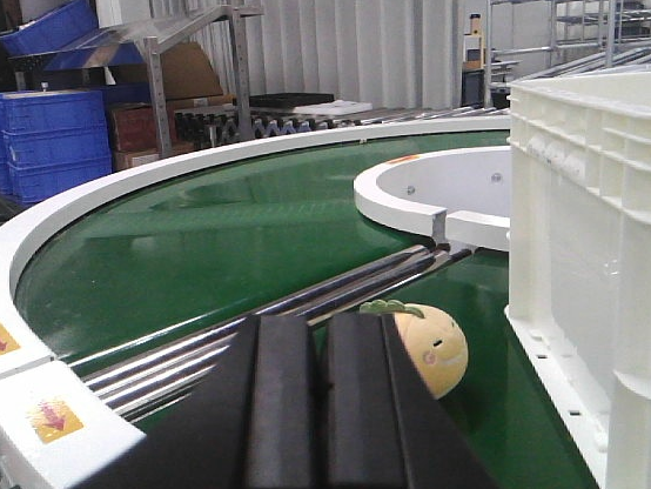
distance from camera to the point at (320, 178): 1251 millimetres.
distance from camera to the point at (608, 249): 338 millimetres.
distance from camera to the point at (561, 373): 447 millimetres.
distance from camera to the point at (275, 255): 770 millimetres.
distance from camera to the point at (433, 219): 778 millimetres.
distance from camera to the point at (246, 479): 77 millimetres.
